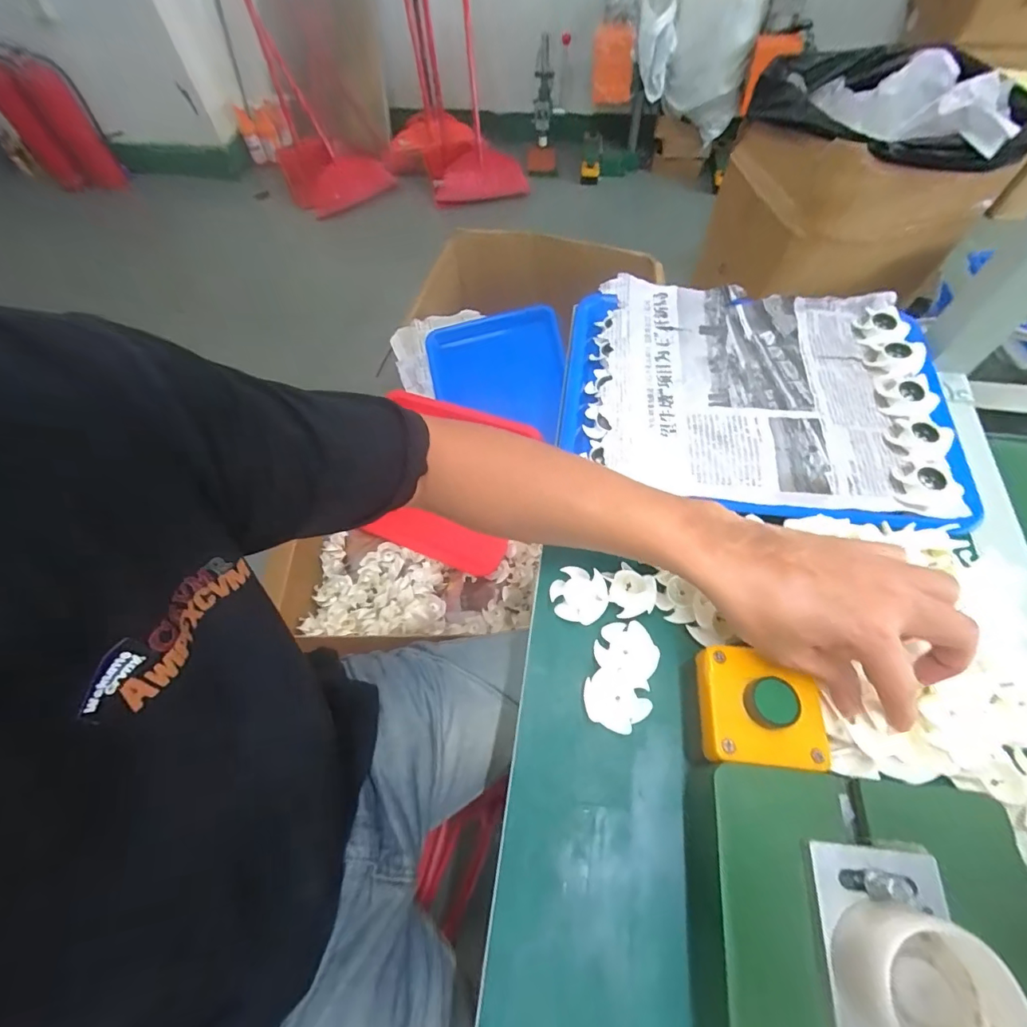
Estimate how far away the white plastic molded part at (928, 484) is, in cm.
38.6
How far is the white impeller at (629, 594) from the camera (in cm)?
37.2
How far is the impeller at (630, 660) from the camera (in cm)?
35.8
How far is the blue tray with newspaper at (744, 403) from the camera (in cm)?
45.5
